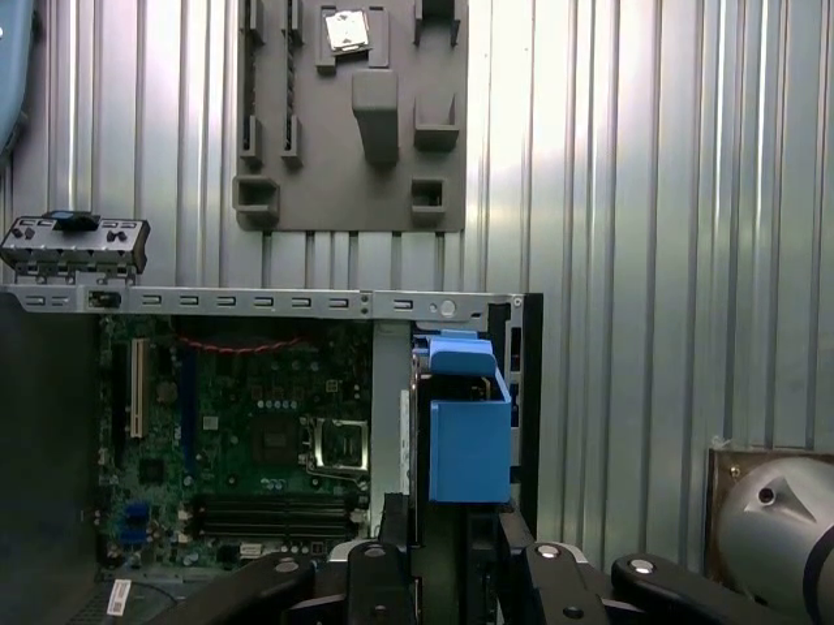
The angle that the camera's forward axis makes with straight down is 1°.
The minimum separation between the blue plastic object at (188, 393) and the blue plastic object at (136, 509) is 0.05 m.
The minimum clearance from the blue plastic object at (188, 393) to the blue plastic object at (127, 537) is 0.06 m.
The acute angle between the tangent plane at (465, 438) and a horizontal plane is 2°.
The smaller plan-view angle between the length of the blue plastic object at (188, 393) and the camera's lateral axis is 89°.
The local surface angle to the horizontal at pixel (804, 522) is 82°.
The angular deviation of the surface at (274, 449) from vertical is 89°.
